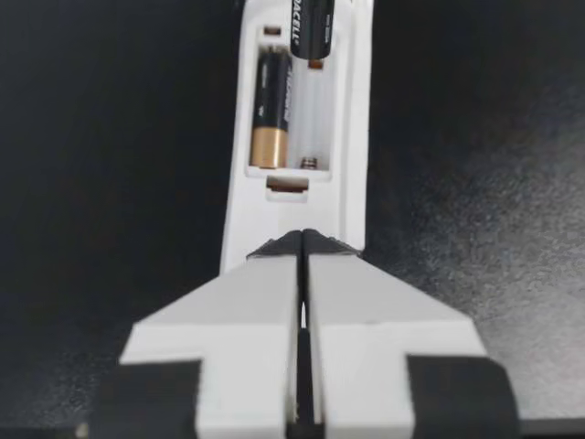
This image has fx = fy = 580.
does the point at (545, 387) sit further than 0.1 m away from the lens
yep
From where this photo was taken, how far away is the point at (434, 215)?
around 0.233 m
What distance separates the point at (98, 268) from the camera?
around 0.229 m
